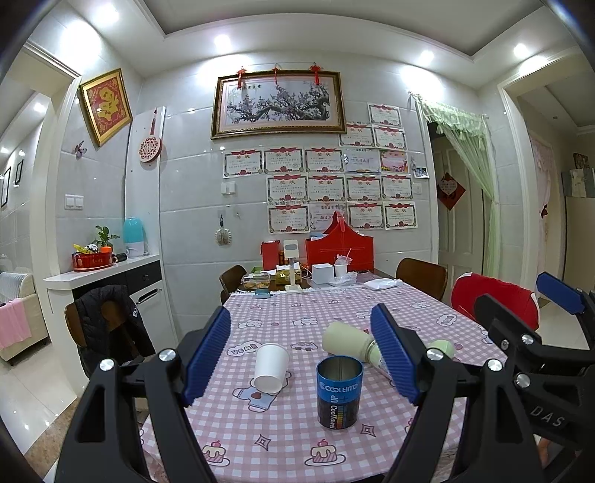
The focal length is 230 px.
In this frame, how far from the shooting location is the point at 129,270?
42.97 inches

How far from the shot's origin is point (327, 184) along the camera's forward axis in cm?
151.7

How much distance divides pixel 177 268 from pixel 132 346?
744mm

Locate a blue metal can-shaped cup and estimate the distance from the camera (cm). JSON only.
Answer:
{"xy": [339, 391], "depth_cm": 25.4}

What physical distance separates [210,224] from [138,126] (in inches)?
43.61

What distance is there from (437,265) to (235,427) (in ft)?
3.586

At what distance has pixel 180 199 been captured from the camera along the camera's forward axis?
146.6 centimetres

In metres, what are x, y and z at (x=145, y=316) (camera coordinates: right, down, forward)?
(-0.993, 0.443, 1.198)

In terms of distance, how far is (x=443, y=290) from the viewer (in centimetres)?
89.5

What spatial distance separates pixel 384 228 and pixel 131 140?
2120 millimetres

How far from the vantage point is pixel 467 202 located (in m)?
1.909

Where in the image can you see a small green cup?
(441, 348)

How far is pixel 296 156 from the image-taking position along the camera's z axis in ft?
4.878

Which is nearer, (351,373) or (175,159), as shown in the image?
(351,373)

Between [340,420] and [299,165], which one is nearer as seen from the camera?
[340,420]

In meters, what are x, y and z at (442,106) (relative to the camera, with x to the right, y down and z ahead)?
(1.297, -1.289, 1.476)

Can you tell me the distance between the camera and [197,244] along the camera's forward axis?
1.505 meters

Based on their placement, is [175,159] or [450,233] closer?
[175,159]

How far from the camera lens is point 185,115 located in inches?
55.02

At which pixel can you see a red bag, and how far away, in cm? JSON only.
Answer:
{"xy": [340, 249], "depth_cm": 135.2}

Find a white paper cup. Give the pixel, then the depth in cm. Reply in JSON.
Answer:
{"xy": [271, 367], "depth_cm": 37.9}

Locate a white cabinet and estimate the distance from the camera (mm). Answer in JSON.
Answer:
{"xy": [111, 275], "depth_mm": 915}
